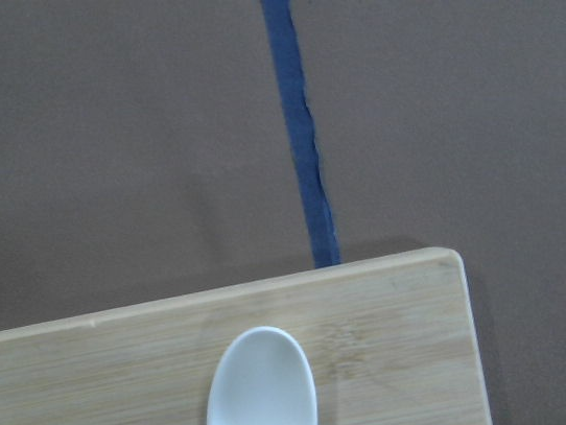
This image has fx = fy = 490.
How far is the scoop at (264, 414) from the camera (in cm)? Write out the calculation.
Physical size ≈ 3.3 cm
Endpoints: (207, 414), (316, 414)
Apparent size = 316 - 207 = 109 px
Distance from the camera = focal length · physical size / apparent size = 490 · 3.3 / 109 = 14.8 cm
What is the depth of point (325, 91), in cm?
16.9
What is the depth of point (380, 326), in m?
0.153
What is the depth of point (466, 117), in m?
0.169
